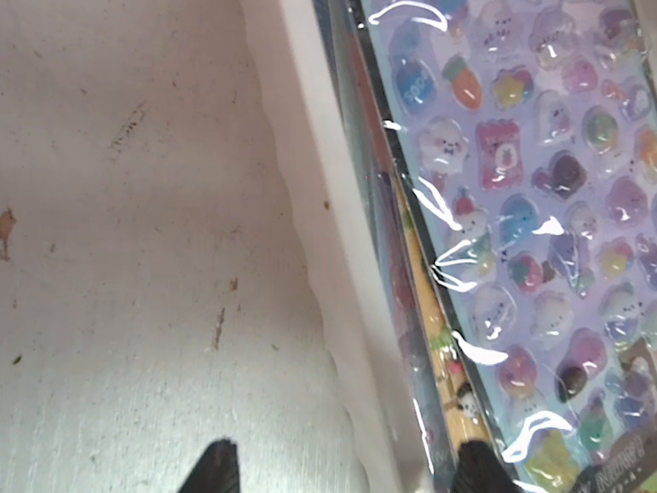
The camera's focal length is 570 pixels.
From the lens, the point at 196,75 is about 15 centimetres away.
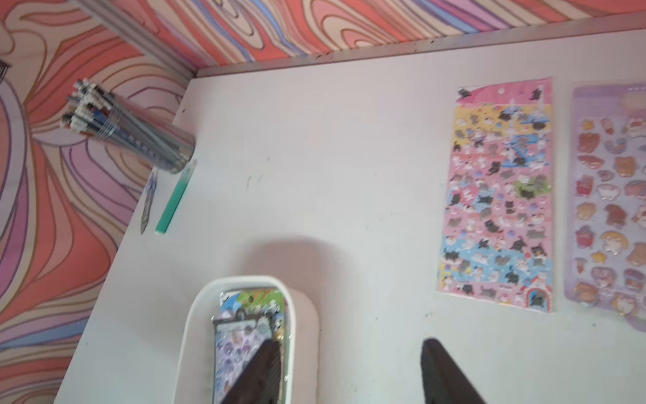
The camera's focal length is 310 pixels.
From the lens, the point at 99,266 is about 70 centimetres away.
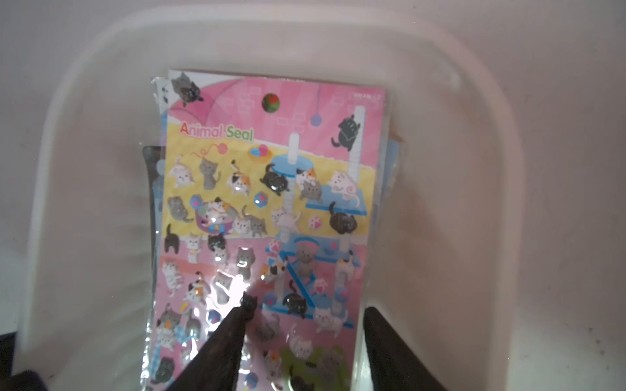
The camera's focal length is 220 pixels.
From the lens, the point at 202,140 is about 10 centimetres away.
